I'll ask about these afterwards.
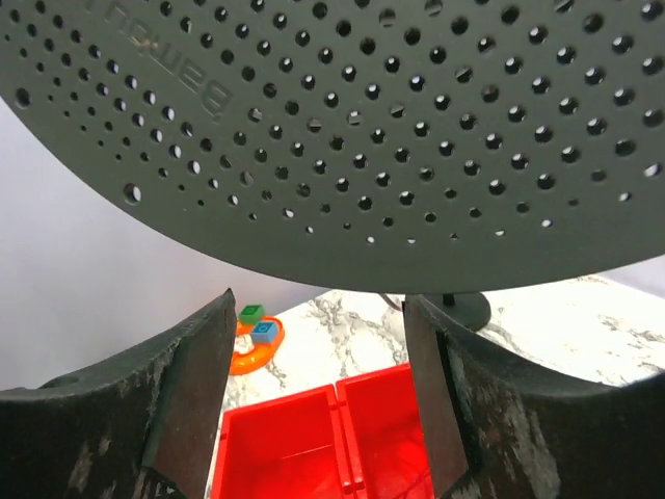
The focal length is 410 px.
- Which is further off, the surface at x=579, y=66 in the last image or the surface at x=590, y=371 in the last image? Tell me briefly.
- The surface at x=590, y=371 in the last image, by depth.
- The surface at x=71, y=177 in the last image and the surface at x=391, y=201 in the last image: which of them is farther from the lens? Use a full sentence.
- The surface at x=71, y=177 in the last image, it's more distant.
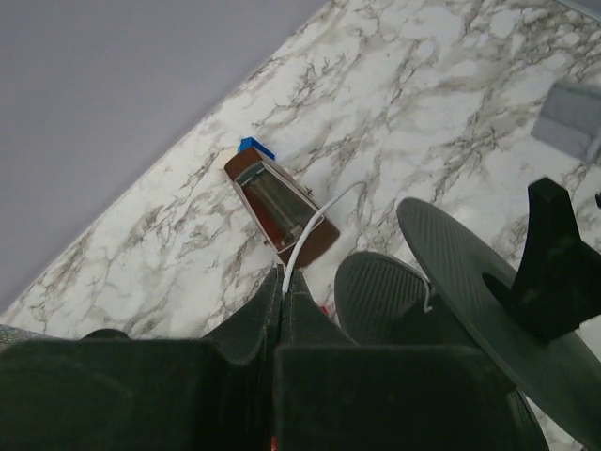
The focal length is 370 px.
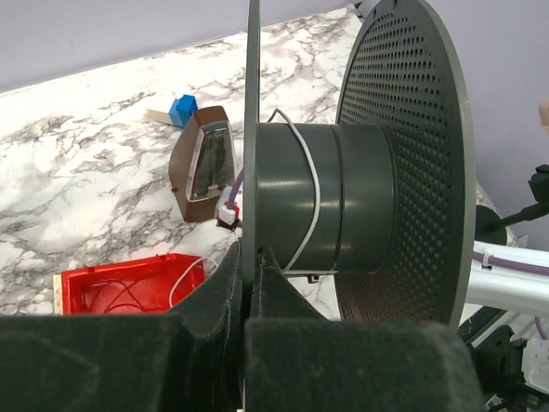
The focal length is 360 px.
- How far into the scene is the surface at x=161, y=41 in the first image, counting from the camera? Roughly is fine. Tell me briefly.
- Its depth is about 6 cm.
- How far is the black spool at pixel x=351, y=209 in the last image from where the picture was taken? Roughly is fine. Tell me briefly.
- Approximately 16 cm.
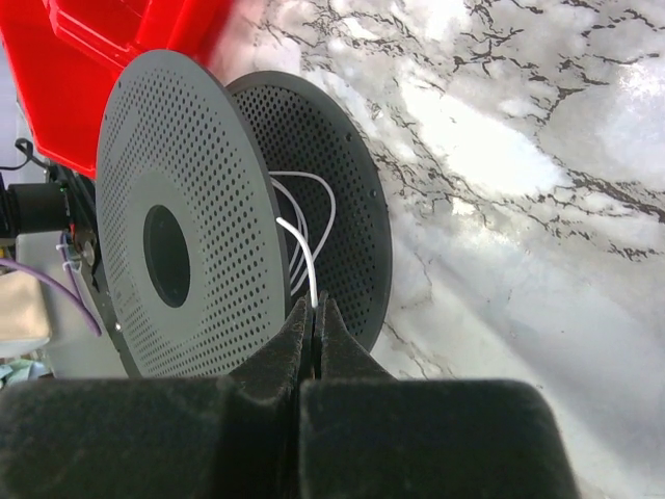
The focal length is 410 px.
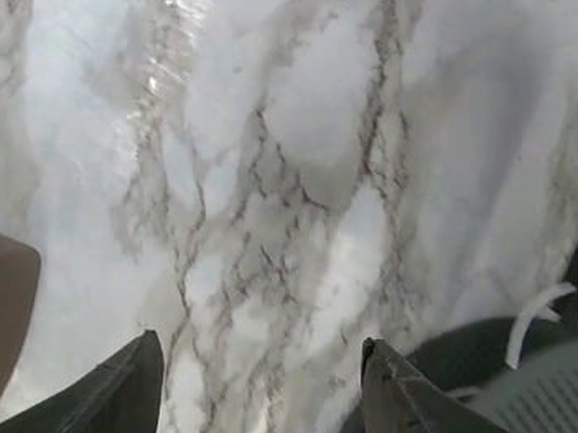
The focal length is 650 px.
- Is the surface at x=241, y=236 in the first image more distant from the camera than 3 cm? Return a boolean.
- True
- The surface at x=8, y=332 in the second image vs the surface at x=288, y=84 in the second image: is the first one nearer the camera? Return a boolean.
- True
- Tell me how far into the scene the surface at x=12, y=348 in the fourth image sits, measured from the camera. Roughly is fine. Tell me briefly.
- Maybe 72 cm.
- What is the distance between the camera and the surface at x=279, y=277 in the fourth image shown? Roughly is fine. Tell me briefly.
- Maybe 15 cm.
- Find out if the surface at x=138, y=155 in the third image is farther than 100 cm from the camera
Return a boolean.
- False
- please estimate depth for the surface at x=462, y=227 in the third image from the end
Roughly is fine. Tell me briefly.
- The depth is 11 cm.
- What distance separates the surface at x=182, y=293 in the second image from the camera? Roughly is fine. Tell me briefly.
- 57 cm from the camera.
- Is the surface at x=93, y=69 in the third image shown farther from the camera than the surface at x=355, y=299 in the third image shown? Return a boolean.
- True
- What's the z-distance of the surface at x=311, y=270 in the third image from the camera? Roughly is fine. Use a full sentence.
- The camera is 18 cm from the surface at x=311, y=270 in the third image.
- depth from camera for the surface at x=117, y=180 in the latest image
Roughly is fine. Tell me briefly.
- Approximately 25 cm.
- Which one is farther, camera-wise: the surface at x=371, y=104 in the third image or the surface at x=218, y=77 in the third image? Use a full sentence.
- That would be the surface at x=218, y=77 in the third image.
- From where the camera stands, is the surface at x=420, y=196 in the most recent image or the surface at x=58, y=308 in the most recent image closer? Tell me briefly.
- It's the surface at x=58, y=308 in the most recent image.
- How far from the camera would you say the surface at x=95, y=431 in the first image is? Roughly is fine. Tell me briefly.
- Roughly 6 cm.
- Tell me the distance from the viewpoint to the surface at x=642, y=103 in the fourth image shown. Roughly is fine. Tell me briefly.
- Maybe 12 cm.
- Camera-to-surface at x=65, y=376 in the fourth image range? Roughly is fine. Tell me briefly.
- About 73 cm.
